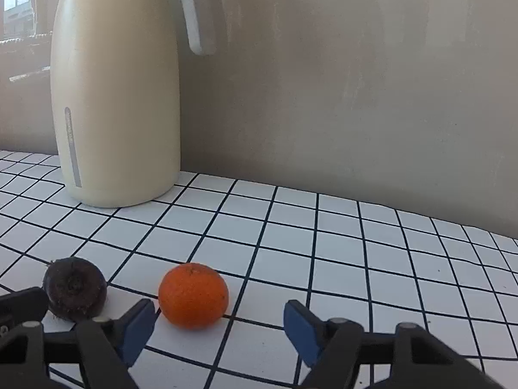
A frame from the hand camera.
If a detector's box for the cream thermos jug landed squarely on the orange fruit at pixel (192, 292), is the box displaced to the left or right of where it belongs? Right
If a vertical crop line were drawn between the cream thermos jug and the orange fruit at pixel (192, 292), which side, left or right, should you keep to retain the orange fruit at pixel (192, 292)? Right
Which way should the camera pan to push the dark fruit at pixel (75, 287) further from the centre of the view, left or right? Right
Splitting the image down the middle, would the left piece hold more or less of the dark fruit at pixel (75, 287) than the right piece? More
